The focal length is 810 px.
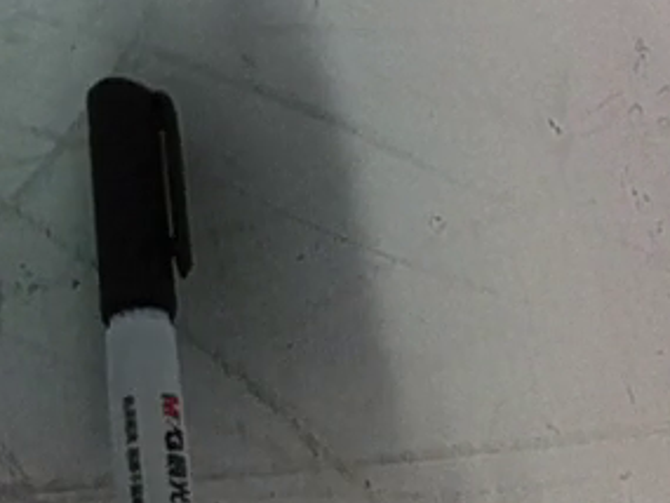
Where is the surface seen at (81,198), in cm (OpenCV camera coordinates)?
(-4.3, -0.9, 13.2)

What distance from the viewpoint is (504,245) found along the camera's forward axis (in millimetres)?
137

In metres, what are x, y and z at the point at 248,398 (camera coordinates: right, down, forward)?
(-0.013, 0.023, 0.127)

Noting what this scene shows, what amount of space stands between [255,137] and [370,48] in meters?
0.027

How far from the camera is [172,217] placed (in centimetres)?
13.1

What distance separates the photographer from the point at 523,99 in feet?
0.471

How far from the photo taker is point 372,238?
0.135 meters

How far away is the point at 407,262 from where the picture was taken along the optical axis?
0.135m

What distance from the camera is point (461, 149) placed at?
140 mm

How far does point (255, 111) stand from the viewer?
0.138 meters

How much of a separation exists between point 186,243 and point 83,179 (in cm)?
2.1

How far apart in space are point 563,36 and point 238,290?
77 millimetres

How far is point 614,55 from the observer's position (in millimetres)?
148

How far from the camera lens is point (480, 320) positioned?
0.134 m

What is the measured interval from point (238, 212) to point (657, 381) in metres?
0.078

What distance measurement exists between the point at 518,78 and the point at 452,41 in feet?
0.046

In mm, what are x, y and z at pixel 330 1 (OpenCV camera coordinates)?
(0, -46, 144)
